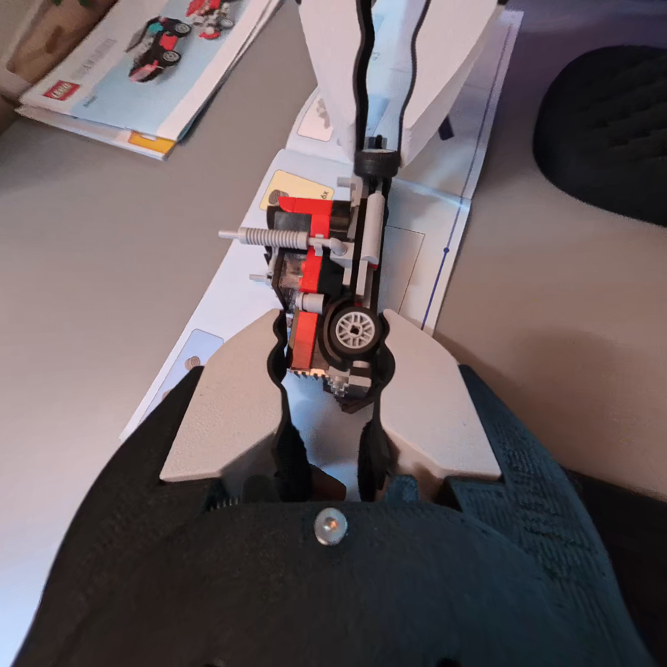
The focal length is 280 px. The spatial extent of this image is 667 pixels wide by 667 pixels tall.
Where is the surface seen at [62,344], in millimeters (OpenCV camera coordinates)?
(-147, 6, 152)

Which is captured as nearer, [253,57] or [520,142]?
[520,142]

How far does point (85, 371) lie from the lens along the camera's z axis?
0.147m

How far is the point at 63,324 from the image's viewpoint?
6.10 inches

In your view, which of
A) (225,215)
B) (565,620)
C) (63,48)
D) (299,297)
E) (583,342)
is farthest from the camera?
(63,48)

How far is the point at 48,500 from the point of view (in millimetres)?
128

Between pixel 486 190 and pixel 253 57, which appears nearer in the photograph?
pixel 486 190

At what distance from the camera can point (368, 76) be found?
0.209 meters

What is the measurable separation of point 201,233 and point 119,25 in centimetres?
22.5

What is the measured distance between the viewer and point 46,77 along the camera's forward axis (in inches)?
8.41

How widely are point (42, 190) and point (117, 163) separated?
0.050 meters

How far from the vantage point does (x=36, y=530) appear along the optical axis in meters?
0.124

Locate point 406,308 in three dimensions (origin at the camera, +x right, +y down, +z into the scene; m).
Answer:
(0.040, -0.014, 0.154)

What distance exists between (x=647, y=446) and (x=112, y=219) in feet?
1.034

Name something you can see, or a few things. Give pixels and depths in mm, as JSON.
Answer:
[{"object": "grey table", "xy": [90, 270], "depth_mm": 165}, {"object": "open instruction booklet", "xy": [415, 252], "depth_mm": 163}, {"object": "grey-spoked wheel", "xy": [355, 329], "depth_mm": 110}]

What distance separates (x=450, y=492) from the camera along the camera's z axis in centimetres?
6.0

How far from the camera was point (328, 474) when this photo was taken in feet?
0.425

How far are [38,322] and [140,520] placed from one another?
168 millimetres
